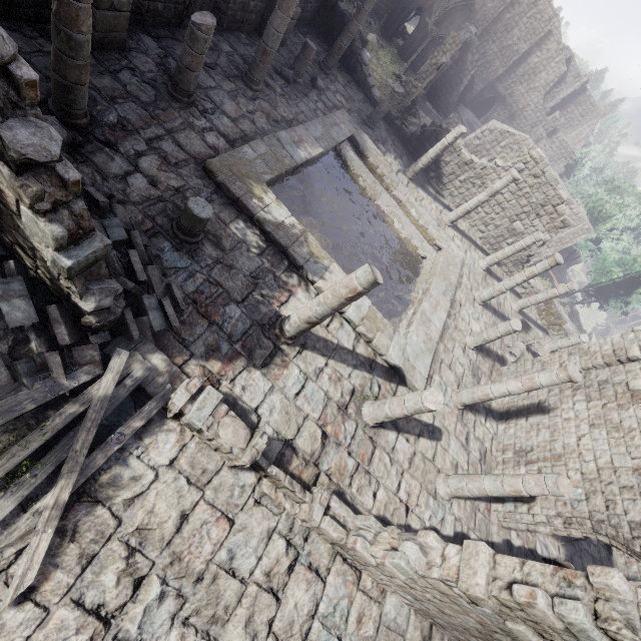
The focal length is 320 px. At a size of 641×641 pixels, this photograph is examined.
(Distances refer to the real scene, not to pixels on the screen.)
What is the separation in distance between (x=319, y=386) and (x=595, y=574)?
5865 mm

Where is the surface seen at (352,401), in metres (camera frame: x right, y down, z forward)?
(0.89, 2.27, 9.02)

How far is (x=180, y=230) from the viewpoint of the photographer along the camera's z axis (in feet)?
24.8

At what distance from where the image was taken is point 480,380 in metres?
14.0

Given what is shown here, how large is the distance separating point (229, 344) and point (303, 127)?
30.8 feet

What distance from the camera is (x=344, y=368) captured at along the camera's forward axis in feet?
30.5

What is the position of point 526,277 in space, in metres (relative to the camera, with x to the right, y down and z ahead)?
(9.64, -1.99, 15.01)

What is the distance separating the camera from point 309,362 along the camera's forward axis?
861 cm

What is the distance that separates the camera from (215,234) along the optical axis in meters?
8.38

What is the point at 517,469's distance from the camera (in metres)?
11.6

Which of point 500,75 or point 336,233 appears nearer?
point 336,233

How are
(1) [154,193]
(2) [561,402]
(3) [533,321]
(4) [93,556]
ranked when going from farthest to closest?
(3) [533,321]
(2) [561,402]
(1) [154,193]
(4) [93,556]

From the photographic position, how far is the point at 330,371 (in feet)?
29.3

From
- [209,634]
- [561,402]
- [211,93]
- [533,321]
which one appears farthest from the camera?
[533,321]

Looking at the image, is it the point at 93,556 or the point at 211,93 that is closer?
the point at 93,556

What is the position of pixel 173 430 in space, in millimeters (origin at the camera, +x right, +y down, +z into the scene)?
(-2765, 2066, 6039)

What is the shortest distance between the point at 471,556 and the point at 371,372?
5.23m

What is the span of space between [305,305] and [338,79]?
16.1 meters

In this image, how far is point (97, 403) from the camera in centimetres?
529

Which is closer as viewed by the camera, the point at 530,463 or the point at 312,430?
the point at 312,430

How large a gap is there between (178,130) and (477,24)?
4560cm

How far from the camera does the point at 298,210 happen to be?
1121cm

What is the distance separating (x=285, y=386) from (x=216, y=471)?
2.41 meters
